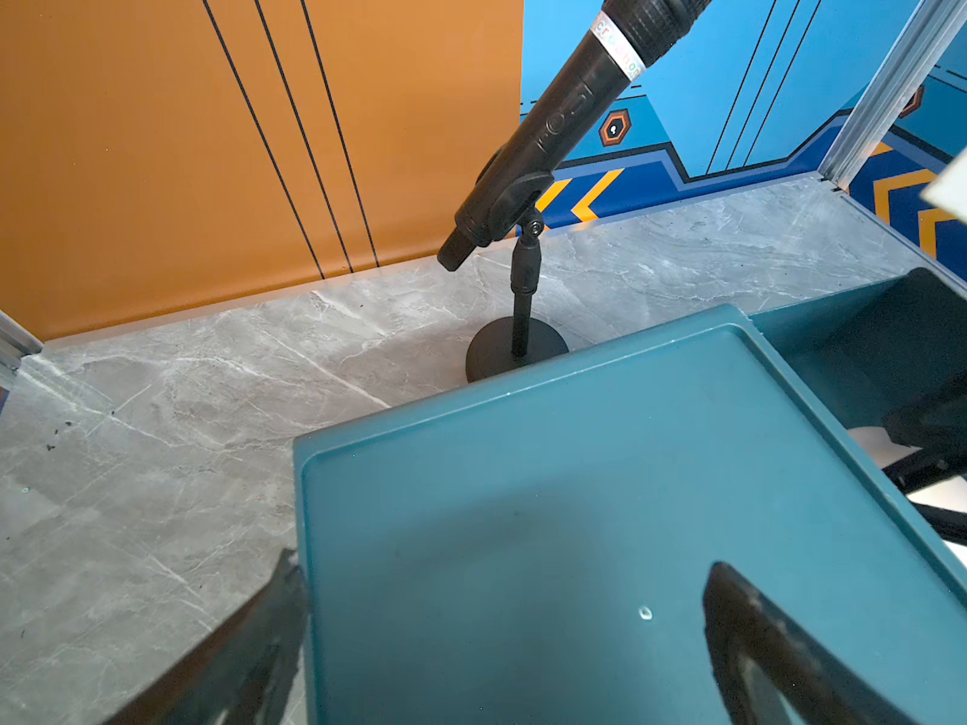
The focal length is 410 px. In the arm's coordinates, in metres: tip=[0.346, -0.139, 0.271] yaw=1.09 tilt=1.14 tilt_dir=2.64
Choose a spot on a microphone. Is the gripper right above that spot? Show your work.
Microphone: at (637, 28)
Spot straight below the gripper: (506, 611)
Gap right in the image ≈ 0.062 m
Gap up in the image ≈ 0.224 m
Image right, in the arm's axes = (cos(yaw), sin(yaw)) = (cos(1.09), sin(1.09)) = (0.462, 0.887)
Image up, in the arm's axes = (-sin(yaw), cos(yaw)) = (-0.887, 0.462)
Move = gap right × image right + gap up × image up = 0.062 × (0.462, 0.887) + 0.224 × (-0.887, 0.462) = (-0.170, 0.158) m
Goal = tip + move = (0.346, -0.139) + (-0.170, 0.158) = (0.176, 0.019) m
Distance to move = √((-0.170)² + 0.158²) = 0.232 m
Lined up (within 0.02 m)? 0.232 ≥ 0.02, so no
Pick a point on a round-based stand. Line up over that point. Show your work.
Round-based stand: at (488, 356)
Spot straight below the gripper: (506, 611)
Gap right in the image ≈ -0.015 m
Gap up in the image ≈ 0.251 m
Image right, in the arm's axes = (cos(yaw), sin(yaw)) = (cos(1.09), sin(1.09)) = (0.462, 0.887)
Image up, in the arm's axes = (-sin(yaw), cos(yaw)) = (-0.887, 0.462)
Move = gap right × image right + gap up × image up = -0.015 × (0.462, 0.887) + 0.251 × (-0.887, 0.462) = (-0.230, 0.103) m
Goal = tip + move = (0.346, -0.139) + (-0.230, 0.103) = (0.116, -0.036) m
Distance to move = √((-0.230)² + 0.103²) = 0.252 m
Lined up before moving (within 0.02 m)? 0.252 ≥ 0.02, so no
